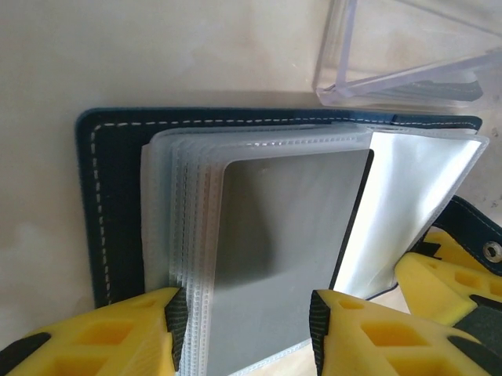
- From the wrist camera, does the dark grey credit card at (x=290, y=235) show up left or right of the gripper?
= right
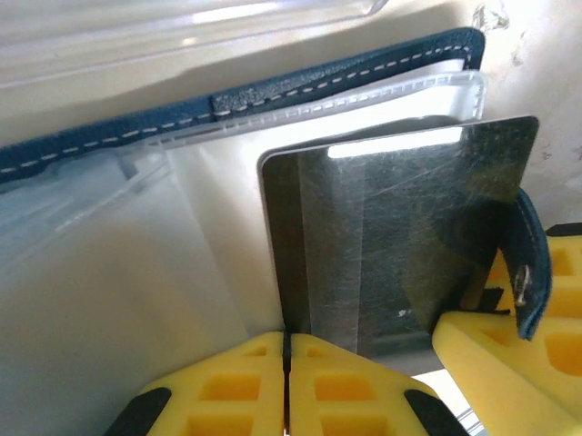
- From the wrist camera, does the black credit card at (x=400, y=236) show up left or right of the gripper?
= right
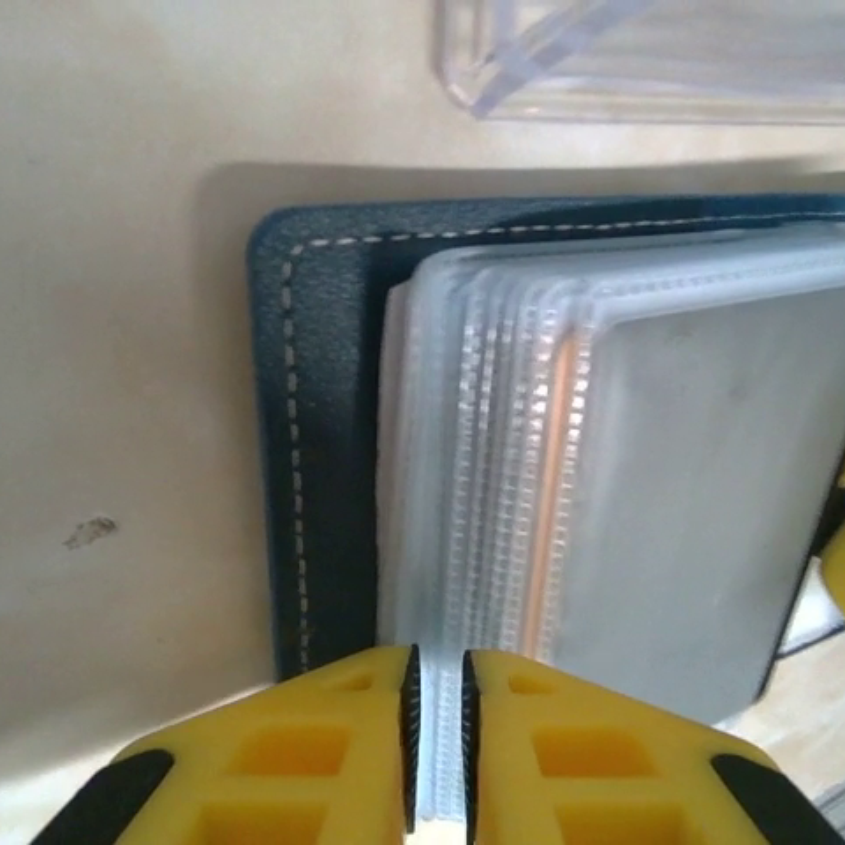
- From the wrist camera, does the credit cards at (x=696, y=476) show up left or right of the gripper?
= right
